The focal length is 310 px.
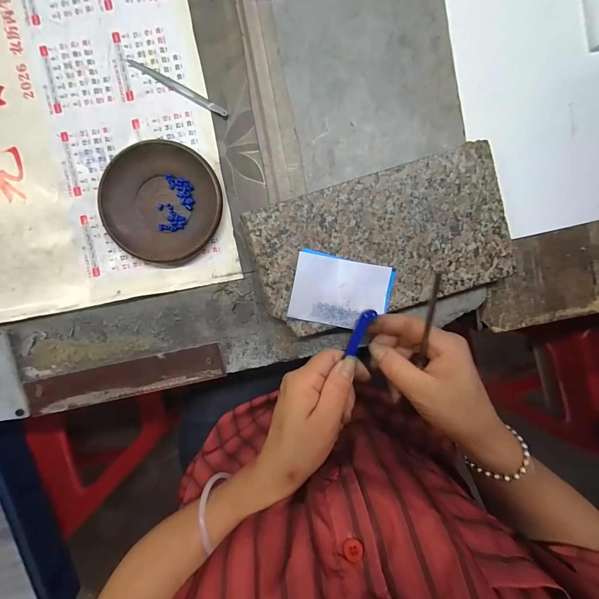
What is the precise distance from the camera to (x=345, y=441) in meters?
0.293

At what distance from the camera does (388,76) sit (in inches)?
11.63

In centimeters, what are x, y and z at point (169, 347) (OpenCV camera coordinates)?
(-13.7, 4.9, 32.2)

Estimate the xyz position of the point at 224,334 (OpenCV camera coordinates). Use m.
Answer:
(-0.080, 0.036, 0.323)

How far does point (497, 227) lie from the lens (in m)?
0.298

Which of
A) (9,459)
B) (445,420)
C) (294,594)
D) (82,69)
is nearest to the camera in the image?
(294,594)

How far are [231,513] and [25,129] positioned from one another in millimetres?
403

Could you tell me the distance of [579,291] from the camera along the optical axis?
343 millimetres

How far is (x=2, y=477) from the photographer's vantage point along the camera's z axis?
450 mm

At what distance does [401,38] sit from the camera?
29.1 centimetres

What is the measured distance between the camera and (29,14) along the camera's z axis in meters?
0.273

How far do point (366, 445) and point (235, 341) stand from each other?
16.0 centimetres

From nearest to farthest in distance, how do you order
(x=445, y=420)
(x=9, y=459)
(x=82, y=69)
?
(x=445, y=420) < (x=82, y=69) < (x=9, y=459)

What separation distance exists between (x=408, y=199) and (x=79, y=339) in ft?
1.194

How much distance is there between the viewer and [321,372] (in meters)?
0.267

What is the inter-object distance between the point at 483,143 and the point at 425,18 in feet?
0.449

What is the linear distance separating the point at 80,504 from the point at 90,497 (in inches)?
1.02

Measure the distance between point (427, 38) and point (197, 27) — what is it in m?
0.226

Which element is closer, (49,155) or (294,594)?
(294,594)

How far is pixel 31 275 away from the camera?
0.308 metres

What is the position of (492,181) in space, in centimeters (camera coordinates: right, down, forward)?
(18.5, -11.5, 29.1)

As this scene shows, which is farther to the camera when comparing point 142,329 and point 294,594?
point 142,329

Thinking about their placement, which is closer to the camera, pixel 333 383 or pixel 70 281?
pixel 333 383
